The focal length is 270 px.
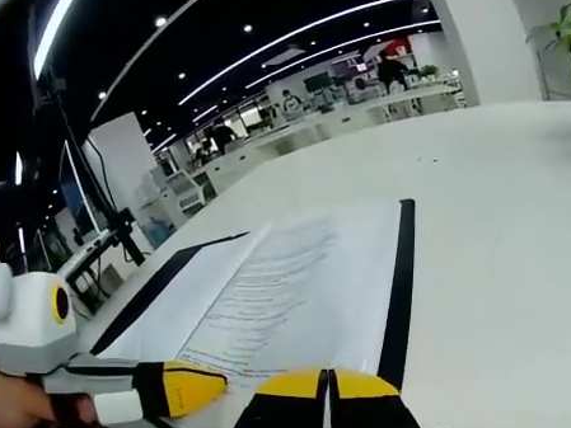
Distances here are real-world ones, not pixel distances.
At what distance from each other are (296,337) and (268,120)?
604.0 centimetres

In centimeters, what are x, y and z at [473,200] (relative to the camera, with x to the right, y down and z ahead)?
(20.9, -2.3, 24.9)

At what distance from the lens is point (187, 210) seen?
130.81 inches

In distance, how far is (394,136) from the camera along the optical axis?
2.217 ft

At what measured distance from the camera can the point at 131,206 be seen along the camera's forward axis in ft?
12.857

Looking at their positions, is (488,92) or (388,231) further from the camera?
(488,92)

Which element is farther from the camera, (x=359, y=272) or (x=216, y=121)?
(x=216, y=121)

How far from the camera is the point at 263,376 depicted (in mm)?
154

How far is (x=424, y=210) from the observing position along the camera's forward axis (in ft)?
0.910

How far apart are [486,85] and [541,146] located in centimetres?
231.5

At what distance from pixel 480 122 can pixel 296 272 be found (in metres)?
0.631

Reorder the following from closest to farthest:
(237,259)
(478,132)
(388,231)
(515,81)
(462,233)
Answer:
(462,233) < (388,231) < (237,259) < (478,132) < (515,81)

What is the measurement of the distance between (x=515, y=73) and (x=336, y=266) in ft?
9.319

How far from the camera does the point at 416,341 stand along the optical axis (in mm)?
141

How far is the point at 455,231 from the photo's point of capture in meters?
0.217

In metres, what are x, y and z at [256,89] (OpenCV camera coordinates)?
(-0.753, -2.937, 5.819)

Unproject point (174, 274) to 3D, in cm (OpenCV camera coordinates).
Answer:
(-20.1, 10.2, 44.4)

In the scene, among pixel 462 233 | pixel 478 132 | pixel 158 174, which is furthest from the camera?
pixel 158 174

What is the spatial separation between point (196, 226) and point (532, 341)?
717mm

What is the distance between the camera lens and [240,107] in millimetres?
5719

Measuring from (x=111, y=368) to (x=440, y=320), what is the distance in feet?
0.791

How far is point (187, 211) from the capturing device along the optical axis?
333.5cm

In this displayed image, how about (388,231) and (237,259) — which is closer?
(388,231)
